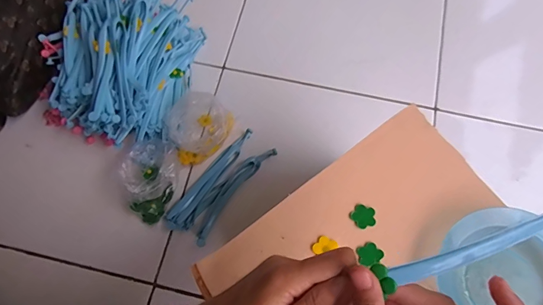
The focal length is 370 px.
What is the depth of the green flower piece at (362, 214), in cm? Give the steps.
Edge pixels: (348, 213), (375, 213)
True size ~ 2.6 cm
Apparent size = 375 - 348 = 27 px
Distance from the camera = focal length * true size / apparent size = 370 * 2.6 / 27 = 35.6 cm
